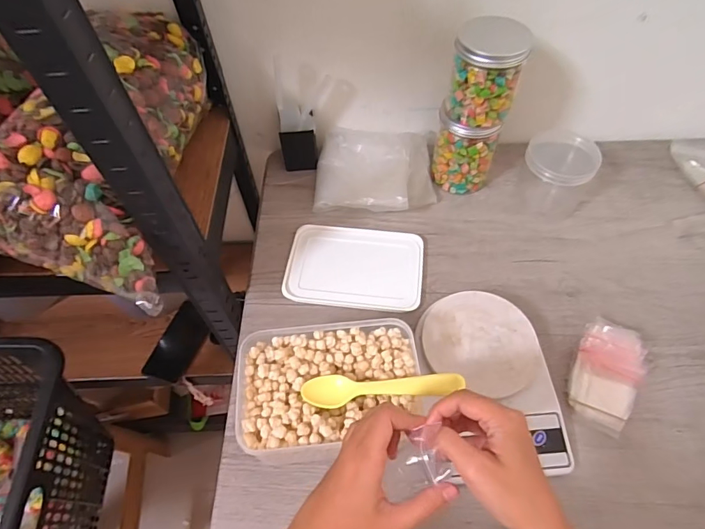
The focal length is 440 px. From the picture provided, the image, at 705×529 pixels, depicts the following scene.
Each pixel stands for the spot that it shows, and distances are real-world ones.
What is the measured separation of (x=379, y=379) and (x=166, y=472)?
3.179ft

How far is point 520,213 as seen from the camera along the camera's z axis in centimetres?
67.5

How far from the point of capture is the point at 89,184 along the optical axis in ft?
1.392

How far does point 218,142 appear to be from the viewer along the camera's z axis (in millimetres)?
653

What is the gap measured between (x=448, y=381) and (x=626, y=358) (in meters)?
0.231

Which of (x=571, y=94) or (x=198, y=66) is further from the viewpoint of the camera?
(x=571, y=94)

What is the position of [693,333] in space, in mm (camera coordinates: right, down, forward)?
(434, 88, 554)

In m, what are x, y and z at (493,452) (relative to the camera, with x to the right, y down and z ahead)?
(0.098, 0.130, 0.303)

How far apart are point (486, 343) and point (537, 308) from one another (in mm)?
109

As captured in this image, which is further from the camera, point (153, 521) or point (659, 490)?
point (153, 521)

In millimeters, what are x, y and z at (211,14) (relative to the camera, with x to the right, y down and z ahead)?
(-202, -357, 631)

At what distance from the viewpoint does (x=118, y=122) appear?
35.2 cm

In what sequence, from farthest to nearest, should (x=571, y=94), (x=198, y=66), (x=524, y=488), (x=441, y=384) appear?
(x=571, y=94), (x=198, y=66), (x=441, y=384), (x=524, y=488)

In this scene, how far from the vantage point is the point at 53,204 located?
41.2 cm

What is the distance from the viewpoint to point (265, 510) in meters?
0.460

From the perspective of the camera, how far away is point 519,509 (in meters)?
0.277

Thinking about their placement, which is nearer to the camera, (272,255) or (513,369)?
(513,369)

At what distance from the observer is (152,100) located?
1.640ft

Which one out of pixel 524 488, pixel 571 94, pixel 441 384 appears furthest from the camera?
pixel 571 94

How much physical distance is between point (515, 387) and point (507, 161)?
40.5 cm

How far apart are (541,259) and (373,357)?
12.48 inches

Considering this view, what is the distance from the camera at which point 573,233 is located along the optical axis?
64.9 centimetres

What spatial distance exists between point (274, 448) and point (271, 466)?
0.082 metres
